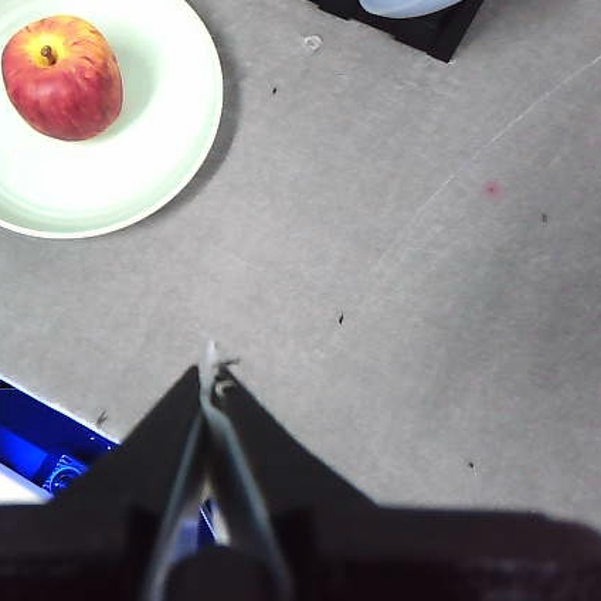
Q1. With pixel columns counted from the left edge, is the apple's column minus the centre column negative or positive?
A1. negative

Q2. Photographed from the same distance, which would take up more pixels in the image, the apple or the plate seen at (43, 186)?
A2. the plate

Q3. To approach the apple, should a gripper at the image's centre head right or left in the picture?
A3. left

